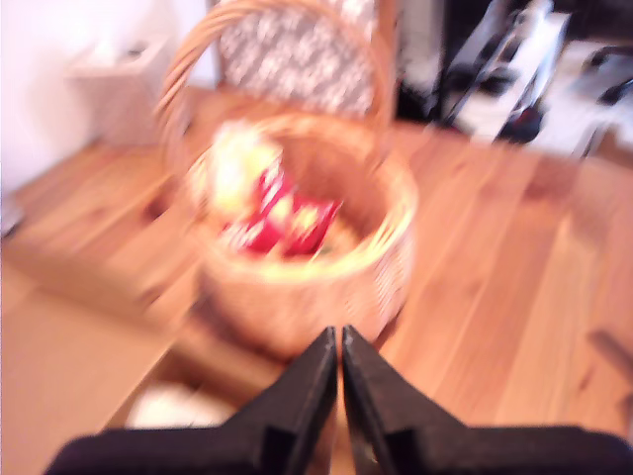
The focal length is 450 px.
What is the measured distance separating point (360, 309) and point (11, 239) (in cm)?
44.8

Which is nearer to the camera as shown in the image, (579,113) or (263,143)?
(263,143)

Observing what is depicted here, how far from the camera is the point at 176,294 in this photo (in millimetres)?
448

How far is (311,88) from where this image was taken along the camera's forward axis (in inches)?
27.81

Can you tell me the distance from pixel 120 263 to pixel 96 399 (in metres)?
0.21

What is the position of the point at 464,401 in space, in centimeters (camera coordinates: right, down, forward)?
(10.9, 12.2, 34.6)

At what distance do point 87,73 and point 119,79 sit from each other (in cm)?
4.3

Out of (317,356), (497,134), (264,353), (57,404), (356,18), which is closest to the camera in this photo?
(317,356)

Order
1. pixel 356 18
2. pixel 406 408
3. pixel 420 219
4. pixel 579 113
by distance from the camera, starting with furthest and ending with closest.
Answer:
1. pixel 579 113
2. pixel 356 18
3. pixel 420 219
4. pixel 406 408

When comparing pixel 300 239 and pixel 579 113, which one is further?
pixel 579 113

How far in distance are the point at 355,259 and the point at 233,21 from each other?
17.1 centimetres

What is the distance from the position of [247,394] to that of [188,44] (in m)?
0.25

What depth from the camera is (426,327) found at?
0.40 m

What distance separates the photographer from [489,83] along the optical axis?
1.31 metres

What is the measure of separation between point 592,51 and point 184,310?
7.761 feet

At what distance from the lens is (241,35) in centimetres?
71.7

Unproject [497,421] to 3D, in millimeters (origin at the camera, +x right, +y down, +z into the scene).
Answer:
(130, 132, 334)

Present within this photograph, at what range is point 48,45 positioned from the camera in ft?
1.93

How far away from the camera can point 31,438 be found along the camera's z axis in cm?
29.7

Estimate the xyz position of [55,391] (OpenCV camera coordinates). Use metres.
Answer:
(-0.192, 0.107, 0.323)

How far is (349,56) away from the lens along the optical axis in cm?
64.3

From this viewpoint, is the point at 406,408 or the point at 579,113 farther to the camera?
the point at 579,113

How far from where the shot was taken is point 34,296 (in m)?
0.41
